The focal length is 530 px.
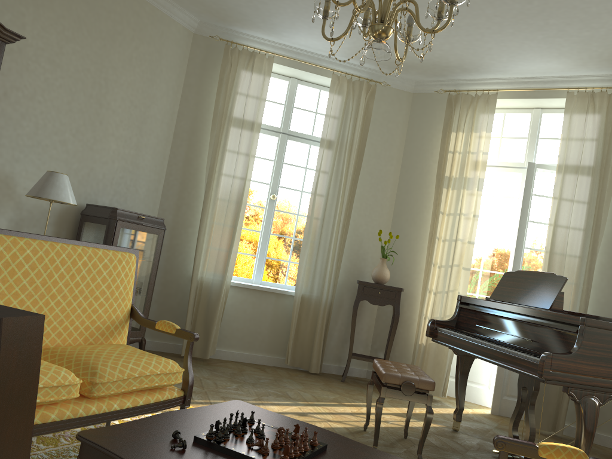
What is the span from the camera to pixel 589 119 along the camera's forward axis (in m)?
5.31

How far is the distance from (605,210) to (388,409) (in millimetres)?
2827

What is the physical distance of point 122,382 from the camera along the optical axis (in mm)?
2420

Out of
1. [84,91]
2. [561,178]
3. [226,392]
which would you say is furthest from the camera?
[561,178]

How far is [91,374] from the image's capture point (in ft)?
7.66

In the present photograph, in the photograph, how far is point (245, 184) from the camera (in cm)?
572

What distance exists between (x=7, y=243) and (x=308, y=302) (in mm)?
3869

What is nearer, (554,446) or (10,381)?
(10,381)

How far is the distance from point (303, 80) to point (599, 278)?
3.93 meters

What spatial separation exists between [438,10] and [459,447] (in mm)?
3225

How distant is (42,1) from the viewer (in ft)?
14.4

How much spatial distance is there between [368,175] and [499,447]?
472 cm

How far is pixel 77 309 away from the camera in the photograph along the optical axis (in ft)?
9.11

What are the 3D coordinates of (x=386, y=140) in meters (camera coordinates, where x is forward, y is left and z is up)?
(6.40, -0.97, 1.08)

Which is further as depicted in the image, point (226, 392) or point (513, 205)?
point (513, 205)

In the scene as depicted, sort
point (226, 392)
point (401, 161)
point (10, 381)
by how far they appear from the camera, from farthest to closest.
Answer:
point (401, 161)
point (226, 392)
point (10, 381)

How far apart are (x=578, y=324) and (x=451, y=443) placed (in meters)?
1.50

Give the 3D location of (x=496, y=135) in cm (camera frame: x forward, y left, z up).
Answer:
(624, -224, 111)

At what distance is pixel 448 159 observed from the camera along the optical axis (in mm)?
5976

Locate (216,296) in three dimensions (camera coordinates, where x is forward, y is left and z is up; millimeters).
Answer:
(5592, 943, -709)

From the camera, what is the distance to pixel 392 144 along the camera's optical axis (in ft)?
21.1

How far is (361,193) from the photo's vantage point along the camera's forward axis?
6.31 m
